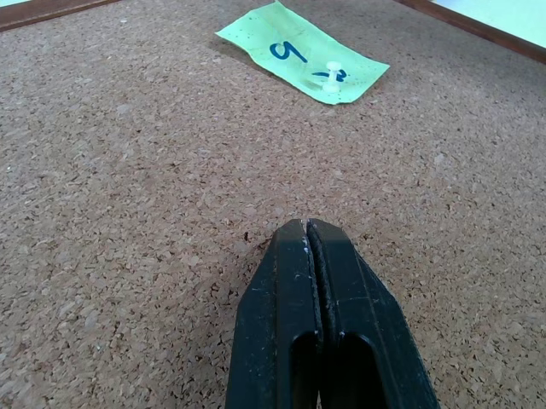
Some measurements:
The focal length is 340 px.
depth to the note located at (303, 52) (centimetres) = 17.4
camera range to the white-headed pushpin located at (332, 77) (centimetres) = 16.4
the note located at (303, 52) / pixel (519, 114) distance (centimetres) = 11.7
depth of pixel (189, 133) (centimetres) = 12.9
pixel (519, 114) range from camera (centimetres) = 17.3
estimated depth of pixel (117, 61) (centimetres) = 15.1
